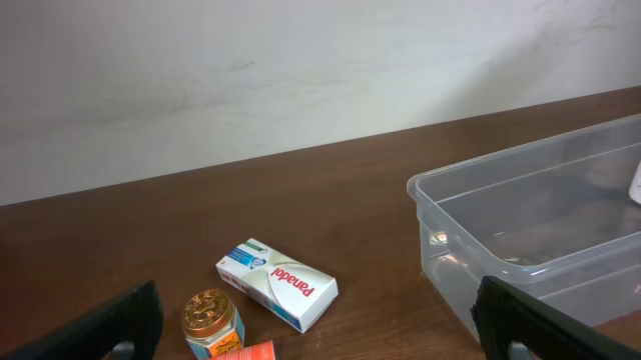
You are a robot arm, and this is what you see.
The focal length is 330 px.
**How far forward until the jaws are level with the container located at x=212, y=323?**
97 mm

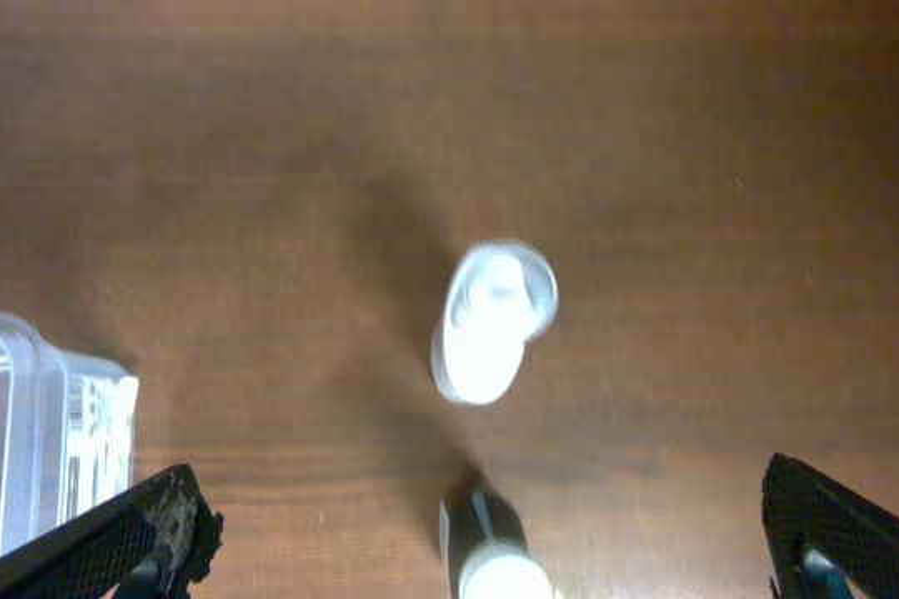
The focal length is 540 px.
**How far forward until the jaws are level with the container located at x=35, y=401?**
81 mm

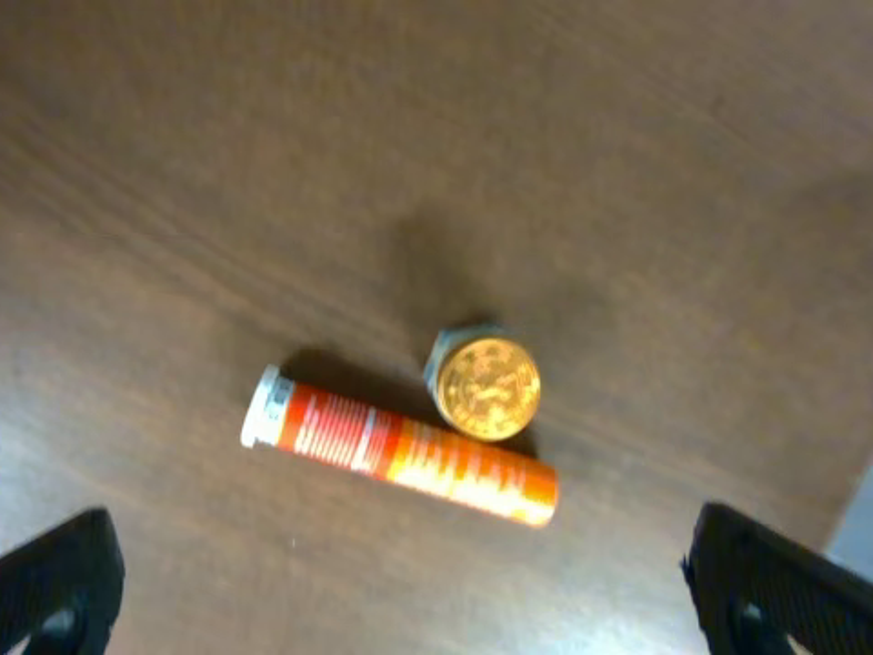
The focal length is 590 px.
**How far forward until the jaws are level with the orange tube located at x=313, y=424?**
131 mm

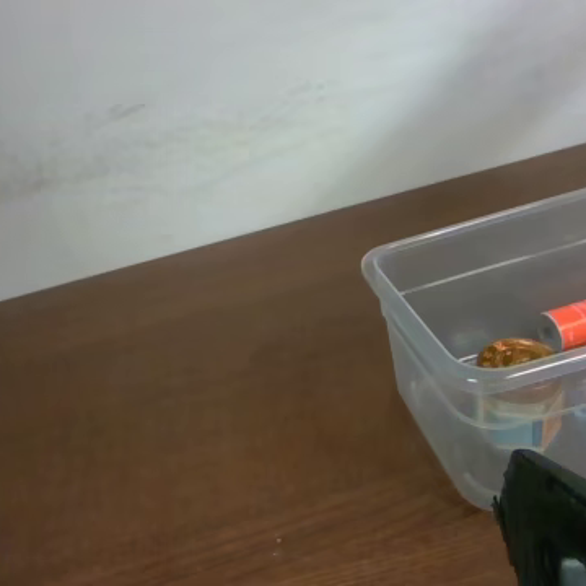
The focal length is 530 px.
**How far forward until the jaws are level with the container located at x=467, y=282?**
230 mm

